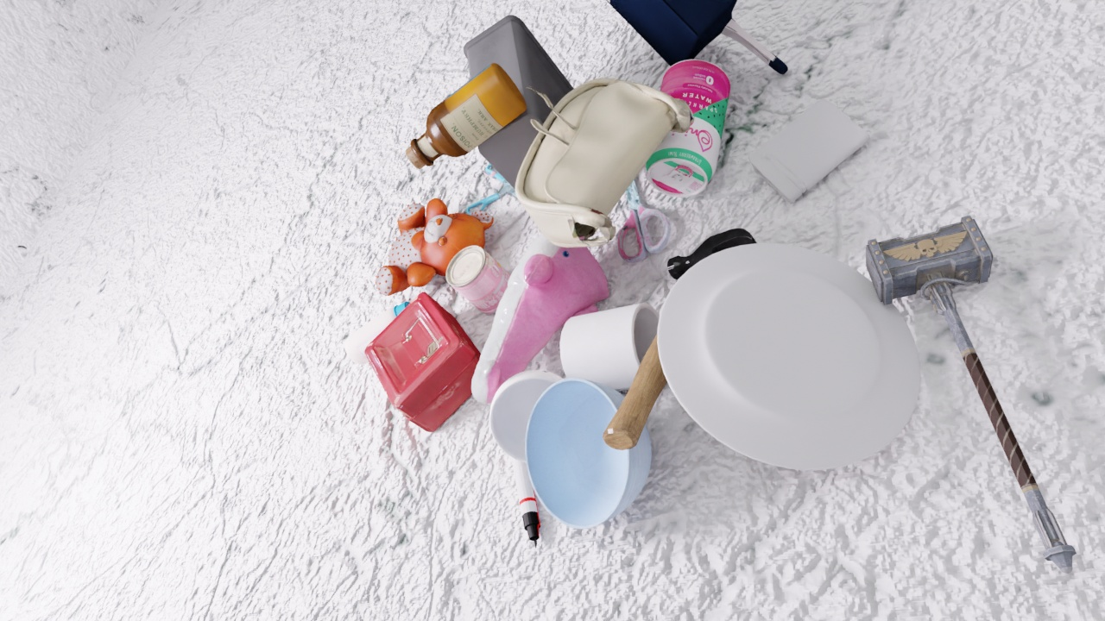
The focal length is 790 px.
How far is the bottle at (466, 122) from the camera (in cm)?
96.5
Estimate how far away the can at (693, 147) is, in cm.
99.8
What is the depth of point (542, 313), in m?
0.903
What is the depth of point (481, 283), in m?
1.044
